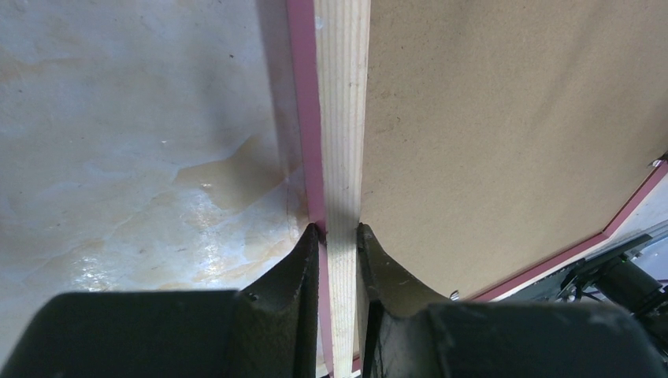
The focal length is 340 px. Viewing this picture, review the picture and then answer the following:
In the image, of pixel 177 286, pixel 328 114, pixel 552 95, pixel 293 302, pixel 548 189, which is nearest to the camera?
pixel 293 302

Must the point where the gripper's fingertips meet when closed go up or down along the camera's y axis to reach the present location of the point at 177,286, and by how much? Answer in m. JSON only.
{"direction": "down", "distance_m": 0.022}

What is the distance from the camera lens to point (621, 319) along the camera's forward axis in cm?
3.3

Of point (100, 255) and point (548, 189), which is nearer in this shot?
point (100, 255)

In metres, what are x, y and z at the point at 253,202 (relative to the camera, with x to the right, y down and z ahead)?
(-0.034, 0.005, 0.134)

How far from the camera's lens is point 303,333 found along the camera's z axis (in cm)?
6.6

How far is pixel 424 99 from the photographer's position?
0.136 metres

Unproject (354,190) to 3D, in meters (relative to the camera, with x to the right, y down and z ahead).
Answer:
(0.006, 0.000, 0.132)

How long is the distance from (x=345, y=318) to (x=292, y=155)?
4.19 inches

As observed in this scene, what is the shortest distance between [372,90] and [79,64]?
0.280 feet

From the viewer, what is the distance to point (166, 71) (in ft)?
0.296

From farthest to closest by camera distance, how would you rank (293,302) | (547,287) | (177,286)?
1. (547,287)
2. (177,286)
3. (293,302)

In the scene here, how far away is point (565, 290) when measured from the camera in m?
0.480

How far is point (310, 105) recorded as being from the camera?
0.363 feet

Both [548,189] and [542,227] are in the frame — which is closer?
[548,189]

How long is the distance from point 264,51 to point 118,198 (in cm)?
6.5

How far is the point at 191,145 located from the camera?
107 millimetres

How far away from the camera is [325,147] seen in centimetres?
11.7

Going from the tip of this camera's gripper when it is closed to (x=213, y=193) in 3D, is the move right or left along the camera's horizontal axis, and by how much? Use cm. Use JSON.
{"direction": "left", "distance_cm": 4.5}

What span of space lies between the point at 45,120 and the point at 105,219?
0.037m

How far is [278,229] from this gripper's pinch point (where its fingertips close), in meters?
0.027

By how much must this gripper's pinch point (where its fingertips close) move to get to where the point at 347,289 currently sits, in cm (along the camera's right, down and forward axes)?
(0.4, 3.1, 2.2)

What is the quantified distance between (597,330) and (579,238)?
1.305ft

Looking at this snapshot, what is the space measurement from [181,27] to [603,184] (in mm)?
336

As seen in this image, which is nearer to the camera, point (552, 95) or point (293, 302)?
point (293, 302)

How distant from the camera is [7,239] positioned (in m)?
0.100

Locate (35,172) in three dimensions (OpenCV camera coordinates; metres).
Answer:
(-0.083, -0.004, 0.092)
